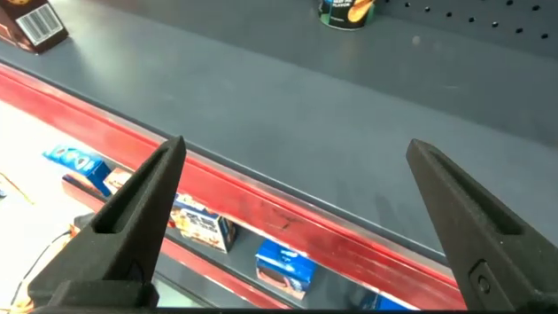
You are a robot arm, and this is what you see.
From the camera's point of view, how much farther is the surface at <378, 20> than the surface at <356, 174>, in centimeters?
approx. 13.4 cm

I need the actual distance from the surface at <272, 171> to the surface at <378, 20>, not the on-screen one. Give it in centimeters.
approx. 26.9 cm

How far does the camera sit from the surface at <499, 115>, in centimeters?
approx. 28.1 cm

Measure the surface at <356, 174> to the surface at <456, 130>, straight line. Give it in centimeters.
approx. 11.1 cm

